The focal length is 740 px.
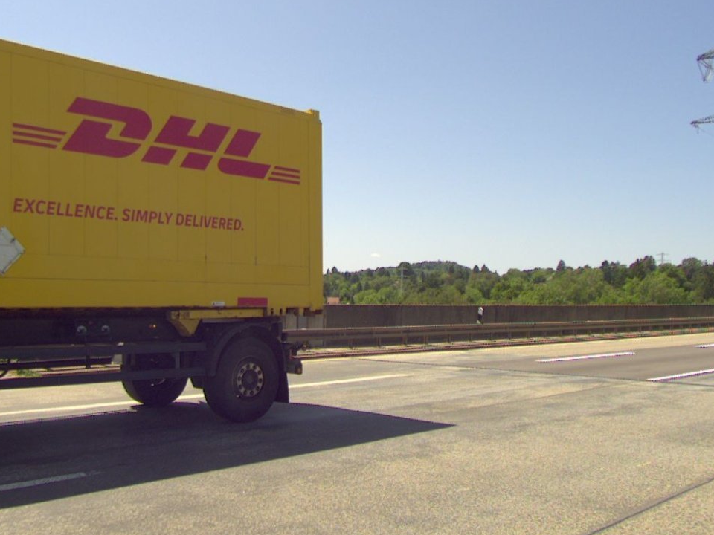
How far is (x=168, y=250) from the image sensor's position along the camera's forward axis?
8302 mm

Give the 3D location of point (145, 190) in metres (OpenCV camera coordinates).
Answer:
(-2.37, -0.84, 8.07)

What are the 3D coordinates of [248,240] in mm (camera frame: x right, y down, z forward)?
(-1362, -327, 9200)

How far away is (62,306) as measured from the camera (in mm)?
7380

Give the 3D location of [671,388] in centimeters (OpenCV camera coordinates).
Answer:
(525, 200, 1339)

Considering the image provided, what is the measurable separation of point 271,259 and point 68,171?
2.97 meters

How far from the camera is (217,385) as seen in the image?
905 centimetres

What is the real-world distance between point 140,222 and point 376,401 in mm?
4894

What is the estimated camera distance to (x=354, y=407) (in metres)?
10.6

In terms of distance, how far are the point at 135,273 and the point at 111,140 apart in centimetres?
143

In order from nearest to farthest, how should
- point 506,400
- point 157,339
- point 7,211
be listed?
1. point 7,211
2. point 157,339
3. point 506,400

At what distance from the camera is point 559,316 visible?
3354 cm

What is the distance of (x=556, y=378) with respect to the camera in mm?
15070

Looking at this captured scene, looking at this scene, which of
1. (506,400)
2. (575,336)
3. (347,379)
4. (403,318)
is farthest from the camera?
(575,336)

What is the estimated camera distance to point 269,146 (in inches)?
375

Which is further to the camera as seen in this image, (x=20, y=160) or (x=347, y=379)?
(x=347, y=379)

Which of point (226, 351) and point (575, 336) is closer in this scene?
point (226, 351)

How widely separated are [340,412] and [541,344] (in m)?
19.3

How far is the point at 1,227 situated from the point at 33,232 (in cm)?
34

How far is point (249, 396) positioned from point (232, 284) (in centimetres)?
145

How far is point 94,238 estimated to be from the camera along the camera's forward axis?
7601 millimetres

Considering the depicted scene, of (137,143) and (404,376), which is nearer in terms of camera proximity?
(137,143)

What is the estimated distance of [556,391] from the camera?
12787 millimetres
